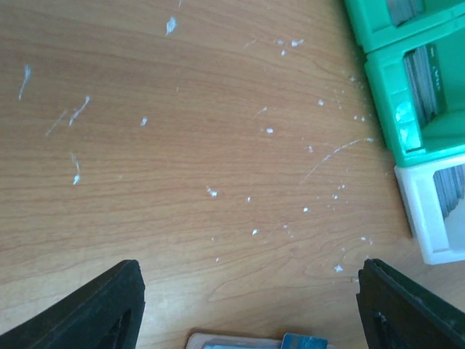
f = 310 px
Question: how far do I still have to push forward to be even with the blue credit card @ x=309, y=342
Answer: About 106 mm.

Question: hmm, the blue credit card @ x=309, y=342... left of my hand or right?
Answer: Right.

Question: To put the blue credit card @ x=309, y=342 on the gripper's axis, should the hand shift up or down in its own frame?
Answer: Down.

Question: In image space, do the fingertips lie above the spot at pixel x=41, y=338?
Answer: Yes.

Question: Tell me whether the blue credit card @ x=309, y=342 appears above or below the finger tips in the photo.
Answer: Below.

